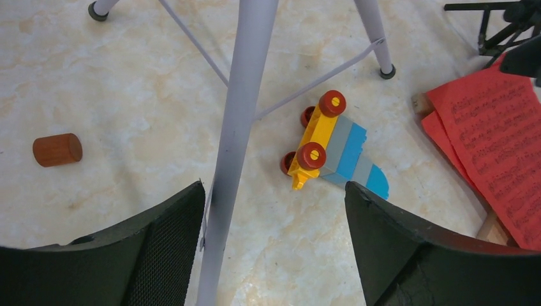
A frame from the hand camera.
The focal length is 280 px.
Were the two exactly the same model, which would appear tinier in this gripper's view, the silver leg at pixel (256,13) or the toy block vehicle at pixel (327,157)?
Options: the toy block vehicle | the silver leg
the toy block vehicle
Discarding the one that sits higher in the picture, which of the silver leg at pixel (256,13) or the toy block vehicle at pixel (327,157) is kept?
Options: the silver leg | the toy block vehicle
the toy block vehicle
